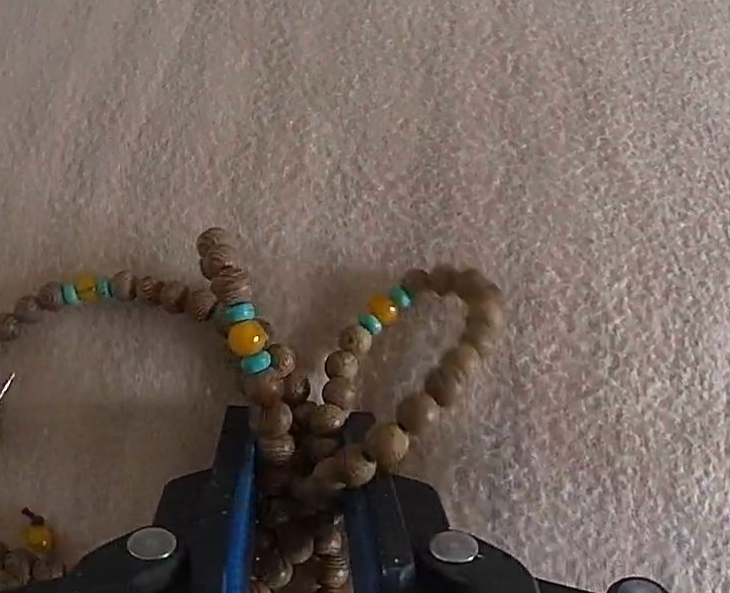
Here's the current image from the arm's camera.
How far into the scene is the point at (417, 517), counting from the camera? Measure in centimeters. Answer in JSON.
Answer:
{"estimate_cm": 9.2}
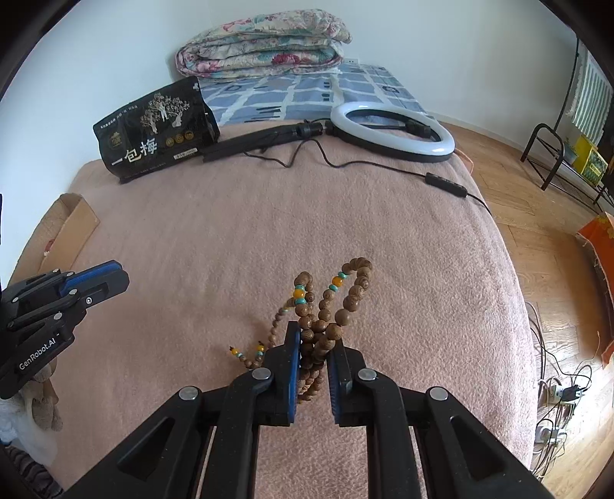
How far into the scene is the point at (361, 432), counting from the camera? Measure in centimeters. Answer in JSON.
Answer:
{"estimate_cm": 15.0}
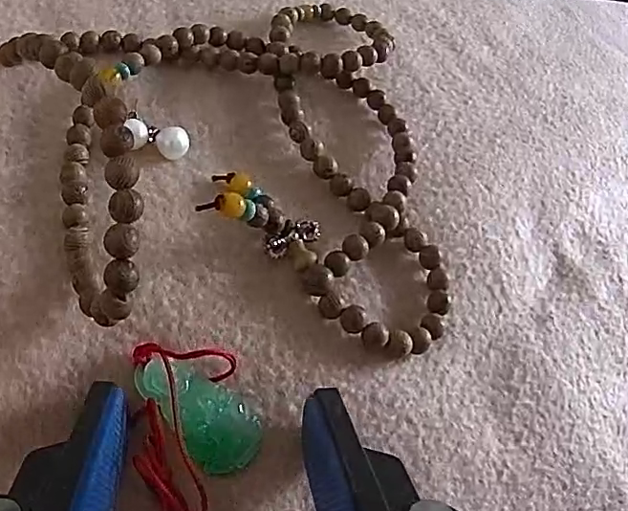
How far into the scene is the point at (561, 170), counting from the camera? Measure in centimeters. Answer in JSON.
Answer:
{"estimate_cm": 20.7}
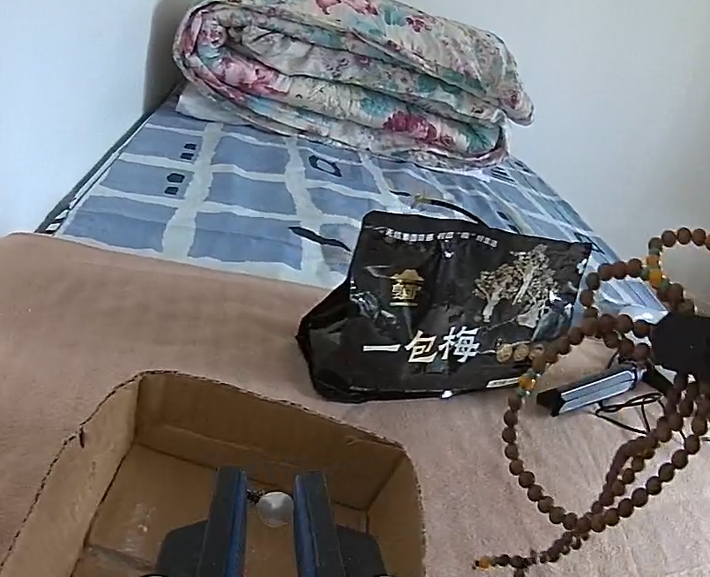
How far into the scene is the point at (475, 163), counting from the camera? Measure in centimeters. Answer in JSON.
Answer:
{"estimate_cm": 116.9}
